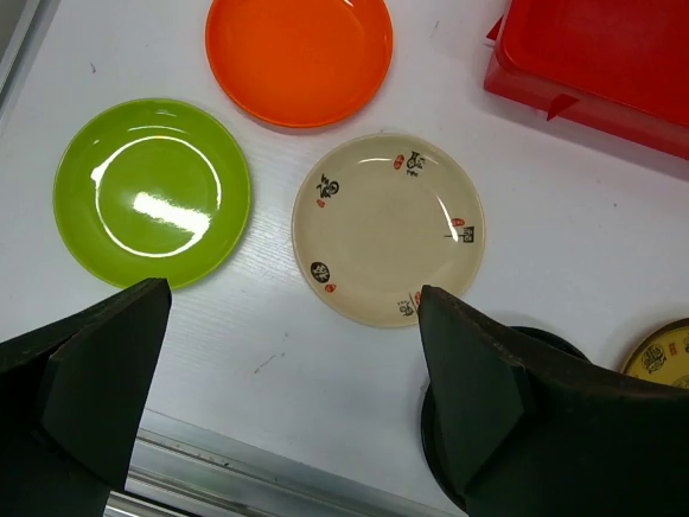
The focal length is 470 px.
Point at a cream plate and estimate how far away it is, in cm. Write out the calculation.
Position in the image: (388, 229)
Edges: (306, 281), (468, 176)
Size in pixels = sqrt((468 - 306)**2 + (281 - 176)**2) = 193 px
True size ~ 15.3 cm
Distance = focal length * true size / size in pixels = 470 * 15.3 / 193 = 37.3 cm
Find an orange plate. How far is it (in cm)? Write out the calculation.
Position in the image: (299, 38)
Edges: (205, 40), (393, 40)
Size in pixels = 393 - 205 = 188 px
True size ~ 15.0 cm
Distance = focal length * true size / size in pixels = 470 * 15.0 / 188 = 37.5 cm
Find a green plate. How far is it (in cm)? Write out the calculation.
Position in the image: (152, 192)
Edges: (53, 193), (252, 193)
Size in pixels = 252 - 53 = 199 px
True size ~ 14.9 cm
Distance = focal length * true size / size in pixels = 470 * 14.9 / 199 = 35.2 cm
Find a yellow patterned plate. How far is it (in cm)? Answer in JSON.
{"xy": [663, 356], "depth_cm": 37.1}
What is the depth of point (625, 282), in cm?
37.8
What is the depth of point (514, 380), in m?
0.079
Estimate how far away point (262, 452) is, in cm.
35.5
